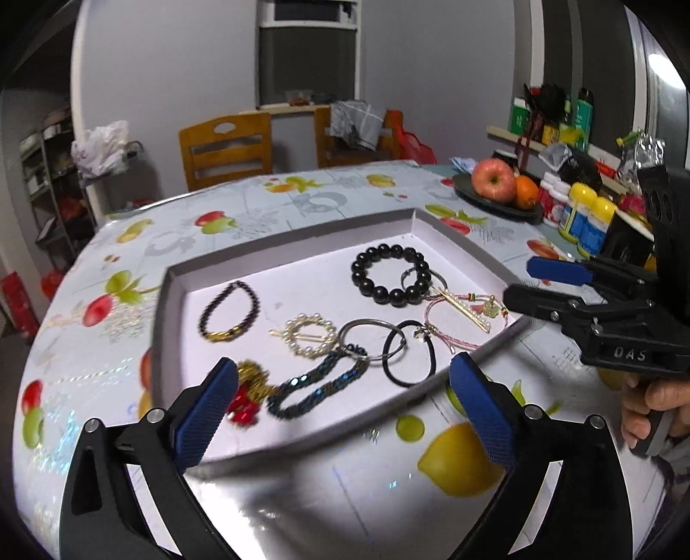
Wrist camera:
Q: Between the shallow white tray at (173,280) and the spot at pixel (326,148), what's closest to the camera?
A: The shallow white tray at (173,280), it seems.
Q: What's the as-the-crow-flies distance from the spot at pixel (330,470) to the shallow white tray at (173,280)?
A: Approximately 214 millimetres.
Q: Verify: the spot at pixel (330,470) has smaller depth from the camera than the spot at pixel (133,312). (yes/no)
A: yes
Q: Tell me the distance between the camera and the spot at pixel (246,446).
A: About 132 millimetres from the camera.
